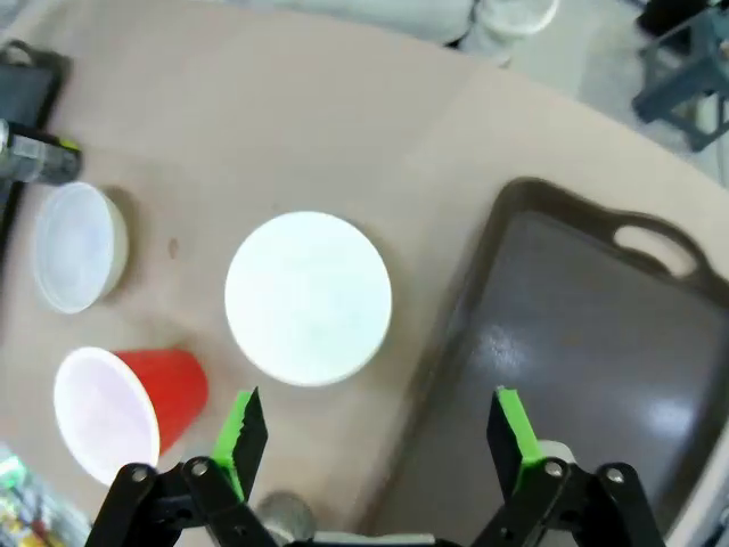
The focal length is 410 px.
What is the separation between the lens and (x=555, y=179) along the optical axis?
11.49 inches

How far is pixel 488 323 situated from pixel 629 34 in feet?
4.78

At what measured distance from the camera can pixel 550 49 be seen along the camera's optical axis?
1105mm

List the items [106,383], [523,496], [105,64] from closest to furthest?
1. [523,496]
2. [106,383]
3. [105,64]

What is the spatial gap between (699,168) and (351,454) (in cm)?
148.9

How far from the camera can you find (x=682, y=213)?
0.28 meters

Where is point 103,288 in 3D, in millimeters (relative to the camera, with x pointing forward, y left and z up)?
(295, 217, -6)

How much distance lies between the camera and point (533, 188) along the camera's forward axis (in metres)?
0.28

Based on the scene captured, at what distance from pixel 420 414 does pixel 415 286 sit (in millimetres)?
95

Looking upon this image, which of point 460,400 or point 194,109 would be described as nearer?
point 460,400

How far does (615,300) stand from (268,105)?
323 mm

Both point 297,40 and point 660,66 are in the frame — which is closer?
point 297,40

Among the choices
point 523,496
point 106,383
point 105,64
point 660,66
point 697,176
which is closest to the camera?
point 523,496

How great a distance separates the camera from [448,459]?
30.3 cm

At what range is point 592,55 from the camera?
1089 mm

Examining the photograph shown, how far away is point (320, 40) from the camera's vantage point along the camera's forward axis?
31.3 centimetres

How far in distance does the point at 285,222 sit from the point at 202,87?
0.579 ft

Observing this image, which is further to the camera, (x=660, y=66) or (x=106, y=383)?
(x=660, y=66)

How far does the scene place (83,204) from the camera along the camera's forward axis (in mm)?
303

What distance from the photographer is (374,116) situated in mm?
308

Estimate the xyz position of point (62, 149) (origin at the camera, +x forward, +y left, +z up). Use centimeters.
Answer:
(31.5, 29.8, 13.0)

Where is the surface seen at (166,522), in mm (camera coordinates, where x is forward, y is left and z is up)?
(98, 59, -71)

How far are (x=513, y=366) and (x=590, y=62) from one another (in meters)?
1.29
